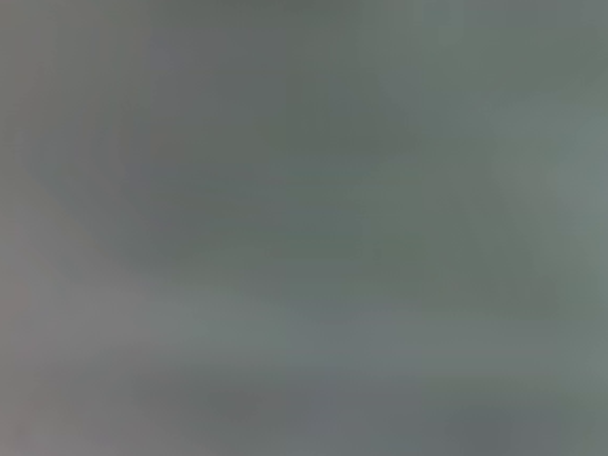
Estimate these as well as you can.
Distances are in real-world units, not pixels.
Q: distance between point <537, 325> and point <231, 367>? 2.0 inches or so.
What is the Euclidean distance between point <90, 32> and point <471, 435>? Close to 3.8 inches.
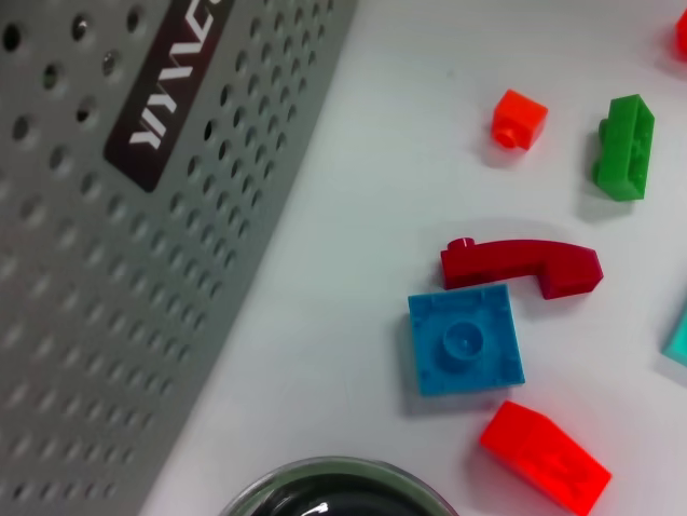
Q: distance between point <141, 330> and point <329, 254>? 3.5 inches or so.
What is the Euclidean distance between point <662, 266> and point <140, 49>? Close to 6.9 inches.
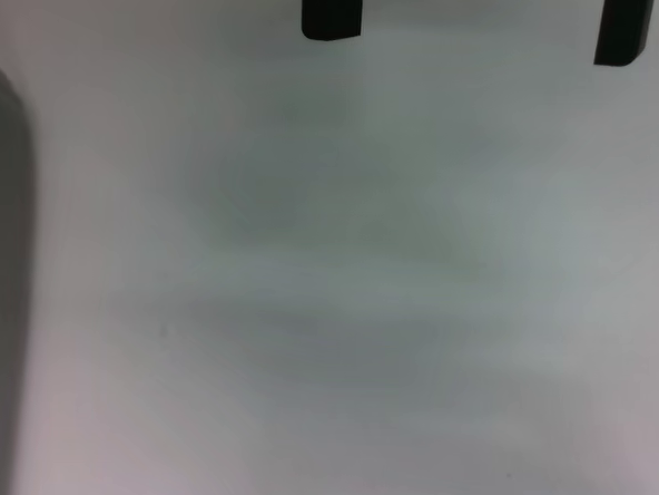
Q: distance between point <253, 42> and point <414, 205>? 3.3 inches or so.
What is the Euclidean distance between point <281, 320> and point <151, 283>? Close to 1.8 inches.
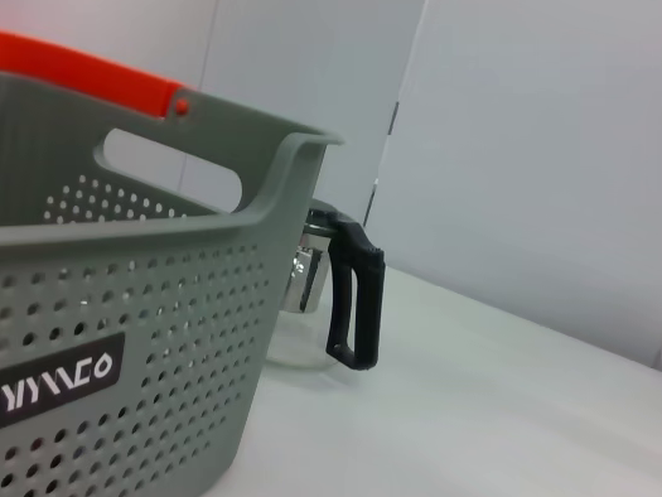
Q: distance between point <626, 281> and point <325, 32>? 17.2 inches or so.
What is the Euclidean distance between point <299, 40> and point <192, 478>? Close to 19.8 inches.
